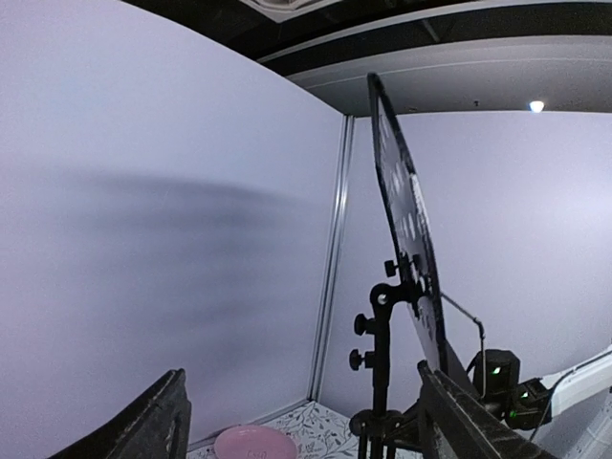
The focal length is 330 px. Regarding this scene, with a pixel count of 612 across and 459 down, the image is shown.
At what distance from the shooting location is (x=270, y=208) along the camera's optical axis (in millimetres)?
820

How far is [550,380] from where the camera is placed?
38.5 centimetres

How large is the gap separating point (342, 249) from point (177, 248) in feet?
1.79

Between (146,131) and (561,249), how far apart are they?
0.94 m

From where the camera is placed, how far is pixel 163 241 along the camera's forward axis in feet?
1.99

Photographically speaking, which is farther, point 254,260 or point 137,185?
point 254,260

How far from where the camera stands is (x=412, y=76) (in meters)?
2.69

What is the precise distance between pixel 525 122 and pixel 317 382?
1.00 meters

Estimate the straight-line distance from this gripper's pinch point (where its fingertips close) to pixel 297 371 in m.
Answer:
0.94

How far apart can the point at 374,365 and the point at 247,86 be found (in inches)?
25.77

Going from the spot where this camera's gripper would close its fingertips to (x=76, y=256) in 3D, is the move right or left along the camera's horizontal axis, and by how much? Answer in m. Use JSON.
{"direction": "left", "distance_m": 0.395}

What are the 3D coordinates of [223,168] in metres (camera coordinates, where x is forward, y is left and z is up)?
(0.700, 0.176, 0.125)

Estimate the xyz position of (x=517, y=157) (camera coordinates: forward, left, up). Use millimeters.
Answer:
(695, -546, 173)

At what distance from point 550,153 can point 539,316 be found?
401mm

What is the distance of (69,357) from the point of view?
1.498 feet

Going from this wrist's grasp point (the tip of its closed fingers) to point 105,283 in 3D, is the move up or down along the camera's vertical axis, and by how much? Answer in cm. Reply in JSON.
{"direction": "down", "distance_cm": 5.5}

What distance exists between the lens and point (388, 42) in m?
2.50

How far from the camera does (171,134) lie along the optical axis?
0.60m

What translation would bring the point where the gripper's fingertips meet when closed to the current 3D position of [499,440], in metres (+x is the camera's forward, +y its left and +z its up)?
(-0.042, -0.043, 0.005)

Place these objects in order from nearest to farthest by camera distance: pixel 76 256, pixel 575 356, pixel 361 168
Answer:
pixel 76 256 → pixel 575 356 → pixel 361 168

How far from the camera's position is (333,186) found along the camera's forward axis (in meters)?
1.01

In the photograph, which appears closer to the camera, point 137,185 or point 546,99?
point 137,185

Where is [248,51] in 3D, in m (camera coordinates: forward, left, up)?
(2.839, 0.535, 1.693)

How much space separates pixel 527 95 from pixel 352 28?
5.494ft

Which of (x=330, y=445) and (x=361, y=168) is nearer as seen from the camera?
(x=330, y=445)

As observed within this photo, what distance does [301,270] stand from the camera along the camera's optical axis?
0.93 meters

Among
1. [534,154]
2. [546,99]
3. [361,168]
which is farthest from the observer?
[546,99]
